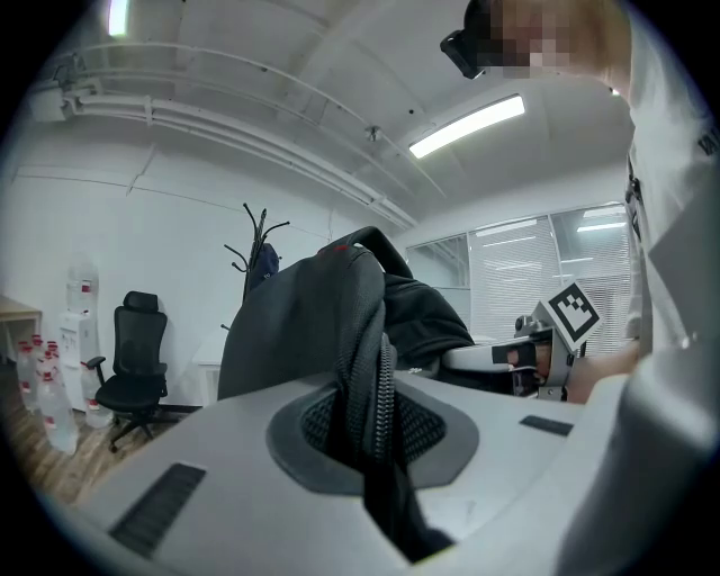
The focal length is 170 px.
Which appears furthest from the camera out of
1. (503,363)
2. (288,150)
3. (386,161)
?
(386,161)

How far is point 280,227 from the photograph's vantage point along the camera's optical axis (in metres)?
1.817

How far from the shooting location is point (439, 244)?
97.50 inches

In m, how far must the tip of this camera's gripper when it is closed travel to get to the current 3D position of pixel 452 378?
0.120

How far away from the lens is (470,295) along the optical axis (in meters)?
2.016

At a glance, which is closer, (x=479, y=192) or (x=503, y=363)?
(x=503, y=363)

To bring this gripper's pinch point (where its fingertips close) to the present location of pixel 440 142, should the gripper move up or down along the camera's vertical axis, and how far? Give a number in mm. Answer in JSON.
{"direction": "up", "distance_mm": 1472}

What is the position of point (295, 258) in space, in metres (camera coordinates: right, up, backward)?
(-0.789, 0.327, -1.911)

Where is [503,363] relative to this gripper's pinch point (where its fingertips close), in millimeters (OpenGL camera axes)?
(135, -26, -24)

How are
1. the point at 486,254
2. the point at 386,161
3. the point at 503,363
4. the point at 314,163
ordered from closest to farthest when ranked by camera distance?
the point at 503,363
the point at 314,163
the point at 486,254
the point at 386,161

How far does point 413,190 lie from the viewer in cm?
281.2

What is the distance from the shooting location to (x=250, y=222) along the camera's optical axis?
1.593 metres

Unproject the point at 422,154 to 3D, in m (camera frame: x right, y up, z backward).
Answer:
(0.635, 1.390, -1.479)

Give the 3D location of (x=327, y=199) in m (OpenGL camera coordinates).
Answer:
(-0.495, 1.245, -2.271)

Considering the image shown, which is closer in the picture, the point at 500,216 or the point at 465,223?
the point at 500,216

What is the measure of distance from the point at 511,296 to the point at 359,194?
7.560ft

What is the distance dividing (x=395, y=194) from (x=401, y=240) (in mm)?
874

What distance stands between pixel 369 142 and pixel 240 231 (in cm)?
205.9

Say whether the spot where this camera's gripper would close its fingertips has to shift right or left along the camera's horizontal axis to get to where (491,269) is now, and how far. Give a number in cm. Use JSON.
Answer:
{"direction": "right", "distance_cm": 163.1}

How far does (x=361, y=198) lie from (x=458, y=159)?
5.211 ft

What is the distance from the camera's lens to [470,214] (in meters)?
2.079

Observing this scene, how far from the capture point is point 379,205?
229.7cm

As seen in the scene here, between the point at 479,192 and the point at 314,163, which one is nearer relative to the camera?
the point at 314,163

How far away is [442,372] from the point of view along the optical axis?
176 mm

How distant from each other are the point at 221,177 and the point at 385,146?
2180 millimetres

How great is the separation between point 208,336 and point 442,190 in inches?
140.80

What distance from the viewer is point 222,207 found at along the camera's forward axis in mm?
1390
